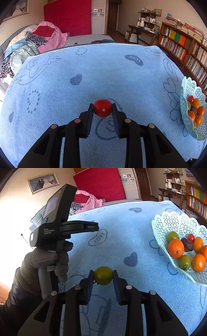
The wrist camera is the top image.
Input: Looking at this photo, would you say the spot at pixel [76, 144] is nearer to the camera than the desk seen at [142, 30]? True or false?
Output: True
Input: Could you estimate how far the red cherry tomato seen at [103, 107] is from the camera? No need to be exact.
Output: Approximately 11 centimetres
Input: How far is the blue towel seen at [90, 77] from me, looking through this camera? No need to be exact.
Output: Approximately 20 centimetres
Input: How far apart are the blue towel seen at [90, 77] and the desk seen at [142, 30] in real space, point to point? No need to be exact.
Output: Approximately 201 centimetres
